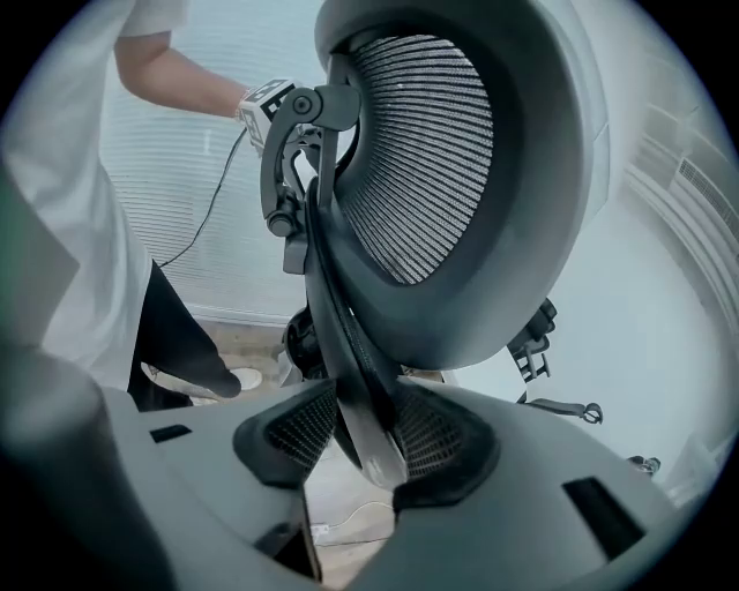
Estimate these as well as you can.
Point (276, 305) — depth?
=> 109.2 cm
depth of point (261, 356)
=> 96.3 cm
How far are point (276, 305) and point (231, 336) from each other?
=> 36.3 cm
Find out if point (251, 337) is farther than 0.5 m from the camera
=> Yes
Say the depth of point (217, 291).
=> 88.4 cm
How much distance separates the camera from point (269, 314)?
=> 110.0 cm
